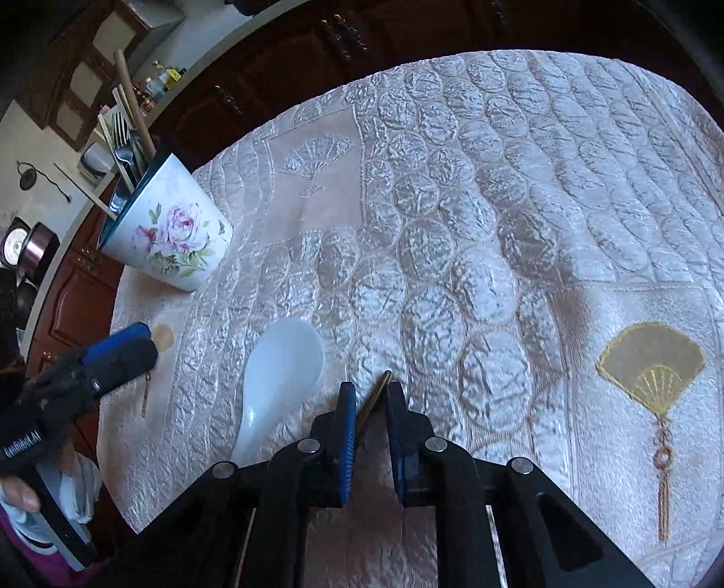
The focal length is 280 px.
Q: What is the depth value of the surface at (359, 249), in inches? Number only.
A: 6.6
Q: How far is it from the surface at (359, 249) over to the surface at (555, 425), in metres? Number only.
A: 0.141
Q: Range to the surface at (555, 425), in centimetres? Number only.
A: 8.4
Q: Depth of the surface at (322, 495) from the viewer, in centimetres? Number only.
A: 6.8
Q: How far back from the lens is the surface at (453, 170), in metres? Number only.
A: 0.161
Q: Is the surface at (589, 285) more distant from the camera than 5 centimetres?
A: yes
